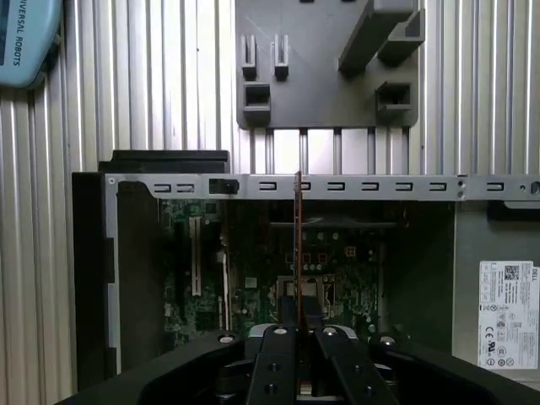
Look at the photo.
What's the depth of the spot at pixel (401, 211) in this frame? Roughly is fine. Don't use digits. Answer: Thirty-one centimetres
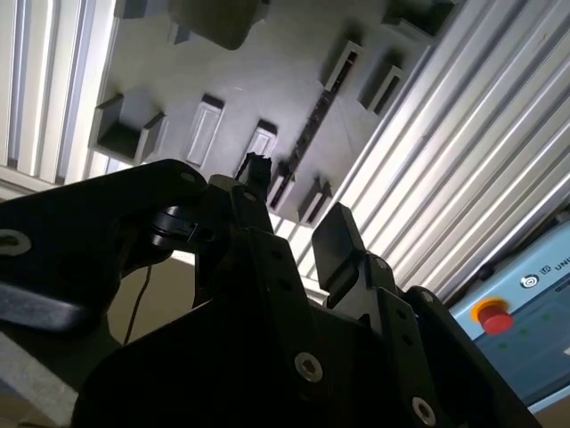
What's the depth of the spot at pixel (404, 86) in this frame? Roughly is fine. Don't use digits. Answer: Twenty-eight centimetres
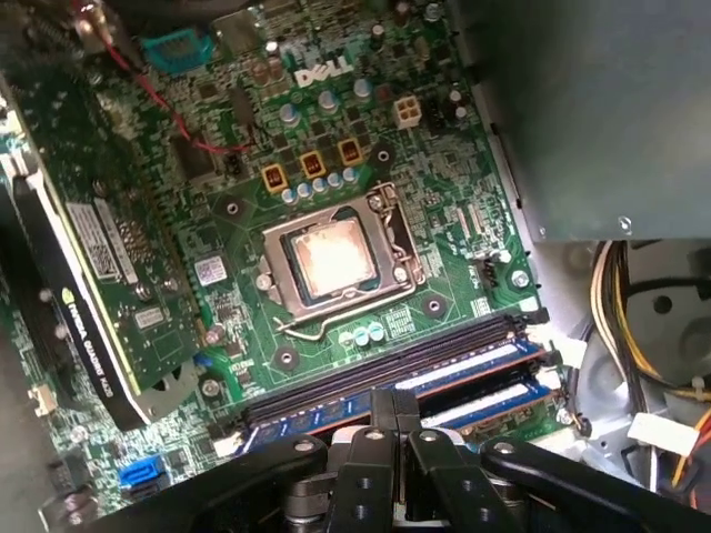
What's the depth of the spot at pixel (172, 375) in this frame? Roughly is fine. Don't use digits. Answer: Seventeen centimetres
